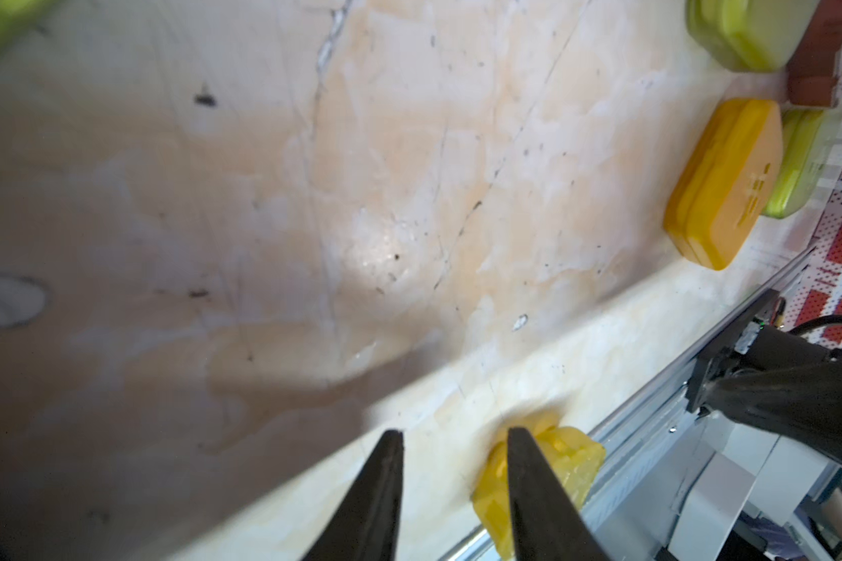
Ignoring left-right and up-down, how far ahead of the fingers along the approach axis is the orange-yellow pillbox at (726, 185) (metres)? The orange-yellow pillbox at (726, 185): 0.093 m.
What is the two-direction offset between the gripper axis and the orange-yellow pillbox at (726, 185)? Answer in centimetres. Move 12.8 cm right and 4.3 cm up.
